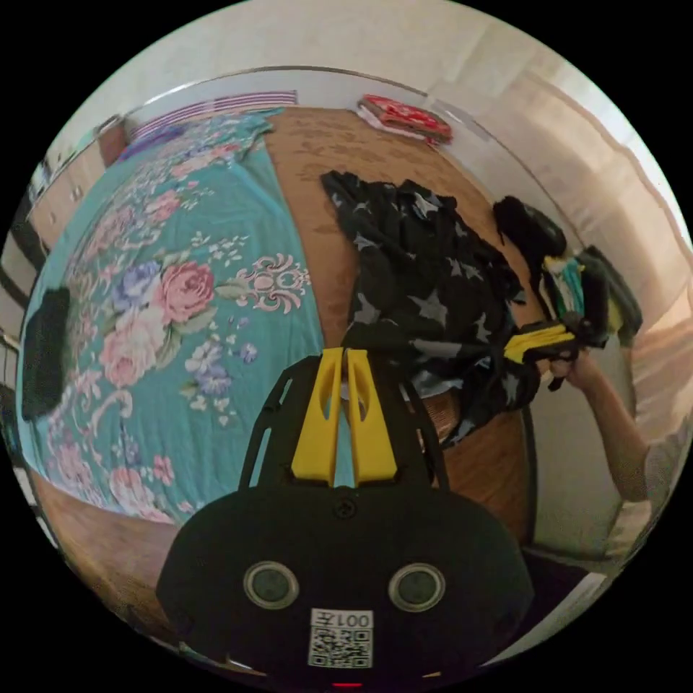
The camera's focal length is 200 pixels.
Question: What's the depth to the spot at (325, 208)? No need to be exact. Answer in a sentence.
Answer: In this image, the depth of the spot at (325, 208) is roughly 42 cm.

Question: How far into the scene is the spot at (251, 402), counting from the camera? No need to be exact. Answer in a sentence.
Answer: The distance from the camera to the spot at (251, 402) comes out to 26 cm.

Question: please estimate depth for the spot at (260, 198)
No need to be exact. Answer in a sentence.
Answer: Relative to the camera, the spot at (260, 198) sits at a depth of 39 cm.

Question: The spot at (294, 208) is it farther from camera than the spot at (337, 521)?
Answer: Yes

